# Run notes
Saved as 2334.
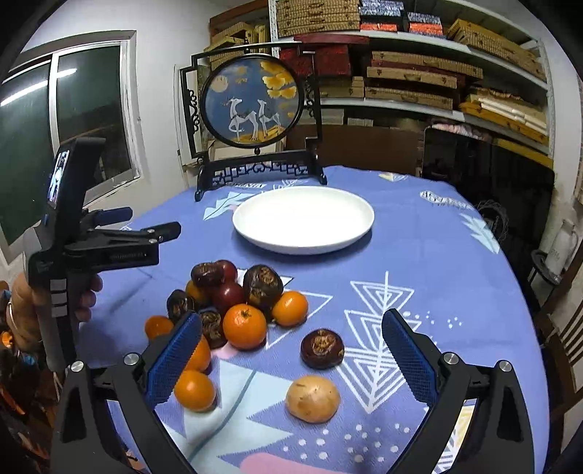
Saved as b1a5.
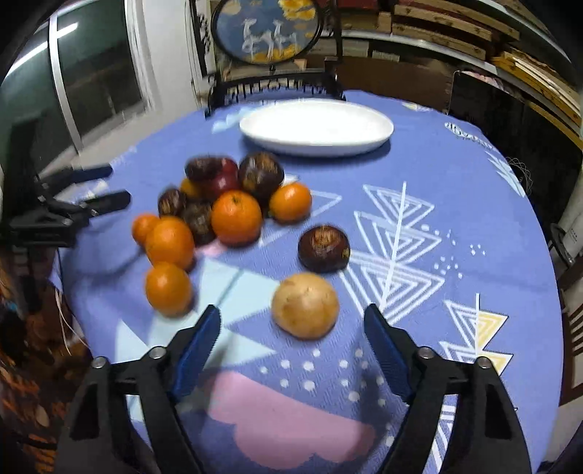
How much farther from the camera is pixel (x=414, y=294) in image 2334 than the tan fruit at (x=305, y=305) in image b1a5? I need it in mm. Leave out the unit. 131
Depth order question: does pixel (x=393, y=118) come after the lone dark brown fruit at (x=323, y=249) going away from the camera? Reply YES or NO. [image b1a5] YES
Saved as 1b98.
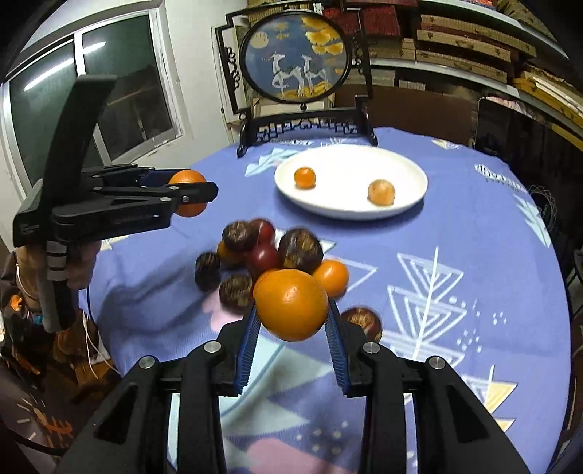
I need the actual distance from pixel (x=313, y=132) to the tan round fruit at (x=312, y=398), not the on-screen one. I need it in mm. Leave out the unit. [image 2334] 1405
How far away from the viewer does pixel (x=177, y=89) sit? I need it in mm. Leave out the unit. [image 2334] 1146
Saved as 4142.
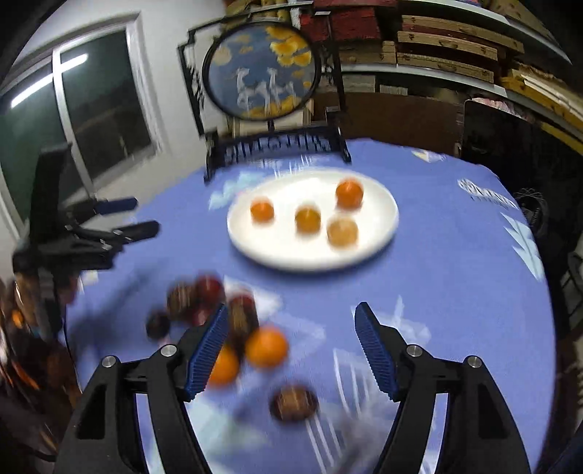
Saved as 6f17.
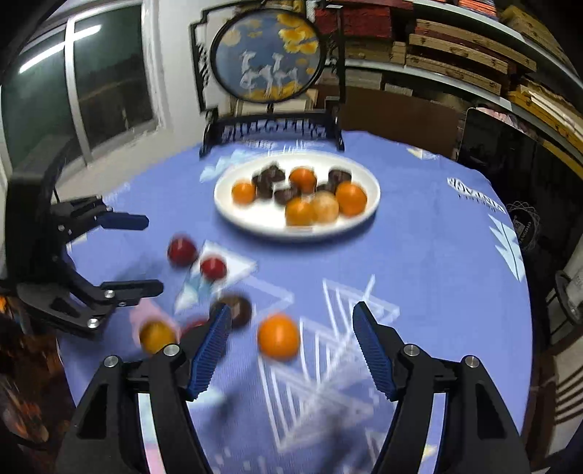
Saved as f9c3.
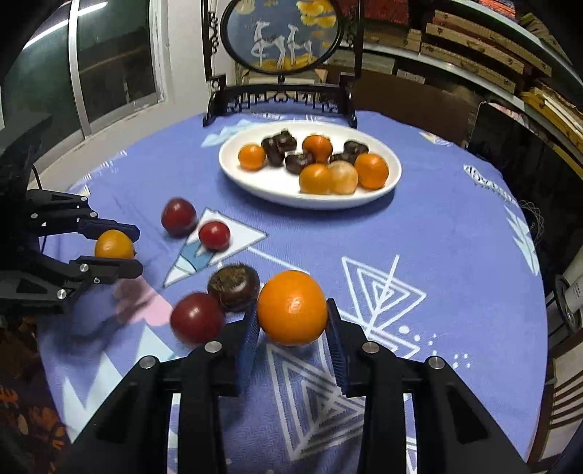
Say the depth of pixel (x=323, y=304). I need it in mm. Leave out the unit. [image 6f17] 216
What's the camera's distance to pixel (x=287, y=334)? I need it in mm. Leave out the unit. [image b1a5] 140
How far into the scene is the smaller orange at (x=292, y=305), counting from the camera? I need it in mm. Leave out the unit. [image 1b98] 96
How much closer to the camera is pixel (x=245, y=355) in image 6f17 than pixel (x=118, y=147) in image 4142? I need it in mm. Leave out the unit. 816
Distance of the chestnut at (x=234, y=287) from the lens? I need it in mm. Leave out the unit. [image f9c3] 156
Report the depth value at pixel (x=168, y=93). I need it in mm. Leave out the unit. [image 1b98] 1038
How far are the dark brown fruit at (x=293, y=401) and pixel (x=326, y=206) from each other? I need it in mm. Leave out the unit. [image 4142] 299
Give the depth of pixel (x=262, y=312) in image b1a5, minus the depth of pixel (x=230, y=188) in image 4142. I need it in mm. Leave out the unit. -348
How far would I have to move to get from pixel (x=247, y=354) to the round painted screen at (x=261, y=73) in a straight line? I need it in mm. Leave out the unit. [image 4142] 595
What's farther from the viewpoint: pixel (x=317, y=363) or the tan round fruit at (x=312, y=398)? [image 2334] pixel (x=317, y=363)
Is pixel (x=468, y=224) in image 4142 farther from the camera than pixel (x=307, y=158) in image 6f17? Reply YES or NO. NO
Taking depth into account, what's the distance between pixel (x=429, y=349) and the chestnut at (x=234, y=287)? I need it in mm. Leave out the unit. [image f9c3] 160
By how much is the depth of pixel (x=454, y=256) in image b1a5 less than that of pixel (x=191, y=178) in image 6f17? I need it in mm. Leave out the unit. 276
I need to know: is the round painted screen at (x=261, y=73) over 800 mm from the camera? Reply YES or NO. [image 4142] NO
